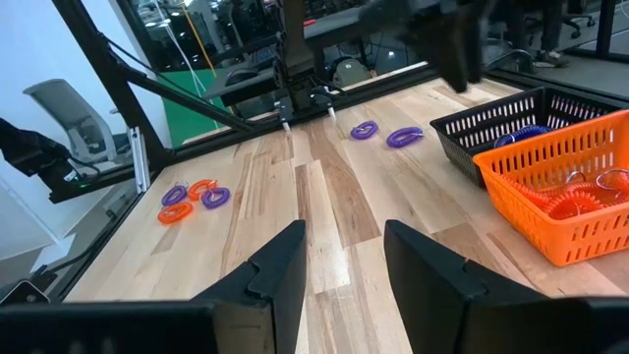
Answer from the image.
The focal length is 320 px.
**Question:** In the direction the fingers point, how far is the black basket @ (553, 108) ahead of the jaws?
**Answer:** Roughly 11.7 inches

**Question:** In the direction the fingers point, how far is the orange basket @ (586, 147) ahead of the jaws?
**Answer:** Roughly 7.8 inches

**Question:** If I wanted my jaws lined up with the orange basket @ (586, 147), how far would I slide sideways?
**Answer:** Right: 9.6 inches

**Question:** If I want the fingers aimed exactly at the black basket @ (553, 108), how do I shift them without going forward?
**Answer:** Right: 10.8 inches and up: 0.0 inches

